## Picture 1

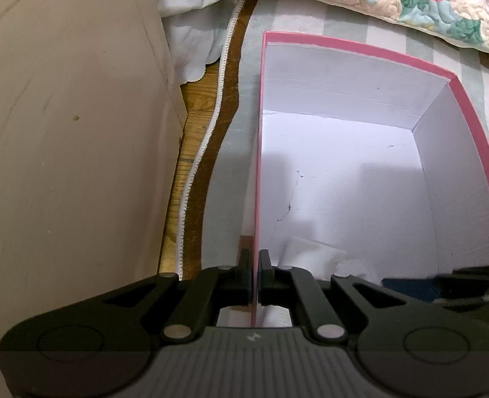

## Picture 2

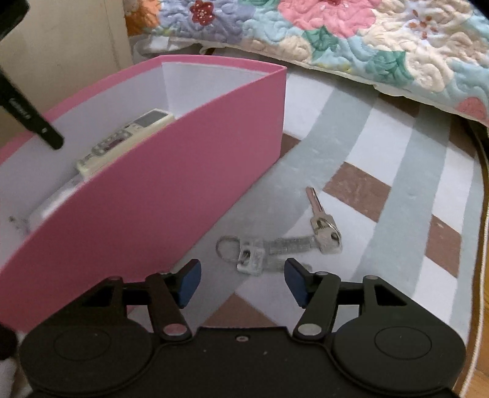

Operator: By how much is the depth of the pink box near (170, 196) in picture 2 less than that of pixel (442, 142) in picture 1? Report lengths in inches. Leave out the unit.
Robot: 3.2
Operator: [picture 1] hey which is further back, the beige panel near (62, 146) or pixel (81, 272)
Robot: pixel (81, 272)
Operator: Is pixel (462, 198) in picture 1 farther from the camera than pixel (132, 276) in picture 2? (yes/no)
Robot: Yes
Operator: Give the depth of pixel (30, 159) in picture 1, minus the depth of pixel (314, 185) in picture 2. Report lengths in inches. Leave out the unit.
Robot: -6.1
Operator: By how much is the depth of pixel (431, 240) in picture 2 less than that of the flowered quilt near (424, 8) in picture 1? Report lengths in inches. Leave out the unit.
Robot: 1.2
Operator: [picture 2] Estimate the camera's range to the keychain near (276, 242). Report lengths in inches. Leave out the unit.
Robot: 7.5
